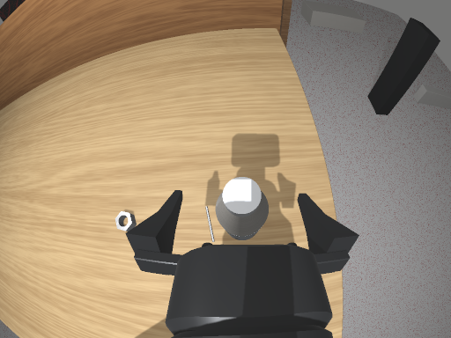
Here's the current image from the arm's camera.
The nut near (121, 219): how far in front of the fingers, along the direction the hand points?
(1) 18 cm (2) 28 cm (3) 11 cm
(3)
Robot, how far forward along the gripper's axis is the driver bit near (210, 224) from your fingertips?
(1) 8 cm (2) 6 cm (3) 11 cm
(3)
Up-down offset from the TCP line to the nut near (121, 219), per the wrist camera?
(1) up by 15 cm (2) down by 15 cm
(2)
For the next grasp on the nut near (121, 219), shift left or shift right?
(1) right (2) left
(2)
